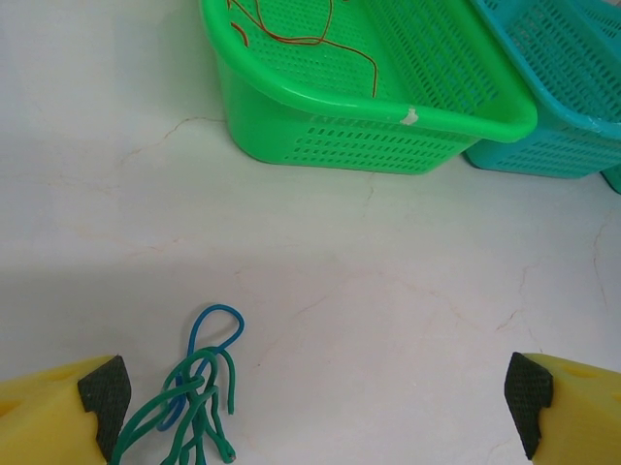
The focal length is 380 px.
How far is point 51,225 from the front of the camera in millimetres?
209

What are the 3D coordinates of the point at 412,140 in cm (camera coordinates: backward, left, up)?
(-27.8, -7.4, 6.7)

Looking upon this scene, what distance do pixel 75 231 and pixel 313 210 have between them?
0.508 ft

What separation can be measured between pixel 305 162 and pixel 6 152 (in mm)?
187

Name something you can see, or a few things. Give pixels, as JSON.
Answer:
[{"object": "green basket", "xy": [388, 102]}]

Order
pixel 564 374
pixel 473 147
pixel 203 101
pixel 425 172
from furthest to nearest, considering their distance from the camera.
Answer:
pixel 473 147 → pixel 425 172 → pixel 203 101 → pixel 564 374

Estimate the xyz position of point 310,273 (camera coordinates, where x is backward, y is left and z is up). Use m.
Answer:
(-0.259, 0.000, -0.028)

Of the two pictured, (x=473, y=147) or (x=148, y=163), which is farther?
(x=473, y=147)

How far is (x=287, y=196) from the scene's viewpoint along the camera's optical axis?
28.5 cm

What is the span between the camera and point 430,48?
1.258 ft

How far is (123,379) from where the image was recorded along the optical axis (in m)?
0.09

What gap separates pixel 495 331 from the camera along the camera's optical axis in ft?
0.97

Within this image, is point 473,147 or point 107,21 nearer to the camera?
point 107,21

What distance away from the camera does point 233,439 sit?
0.19 metres

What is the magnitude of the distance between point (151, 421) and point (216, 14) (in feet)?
0.69

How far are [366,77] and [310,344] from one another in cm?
29.5

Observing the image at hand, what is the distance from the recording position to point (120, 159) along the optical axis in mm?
247

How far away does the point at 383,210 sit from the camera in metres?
0.32
